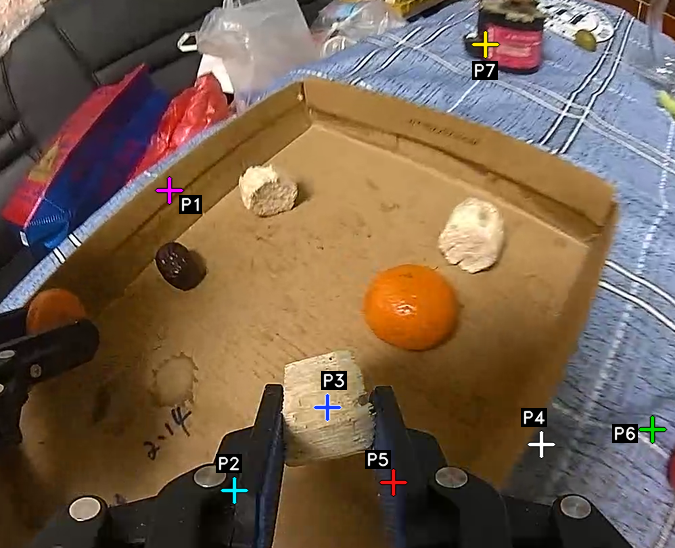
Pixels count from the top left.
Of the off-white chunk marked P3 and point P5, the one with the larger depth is the off-white chunk marked P3.
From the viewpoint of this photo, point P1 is 21.5 cm away.
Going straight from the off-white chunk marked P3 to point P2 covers 3.6 cm.
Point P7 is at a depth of 29.4 cm.
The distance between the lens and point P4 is 13.9 cm.
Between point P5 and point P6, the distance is 13.8 cm.
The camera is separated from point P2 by 7.2 cm.
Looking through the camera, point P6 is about 13.1 cm away.
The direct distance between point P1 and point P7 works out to 27.3 cm.
